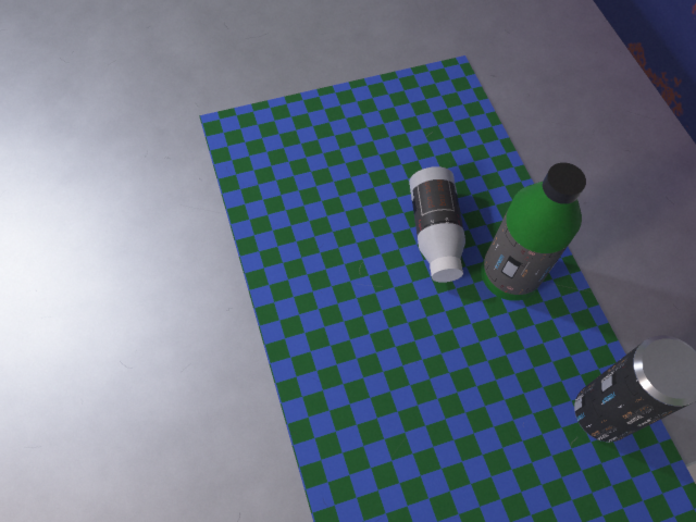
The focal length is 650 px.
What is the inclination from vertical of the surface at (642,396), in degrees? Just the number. 0
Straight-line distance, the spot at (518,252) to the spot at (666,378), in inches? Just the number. 6
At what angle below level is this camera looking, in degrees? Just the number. 63
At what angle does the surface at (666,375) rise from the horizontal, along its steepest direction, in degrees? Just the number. 0
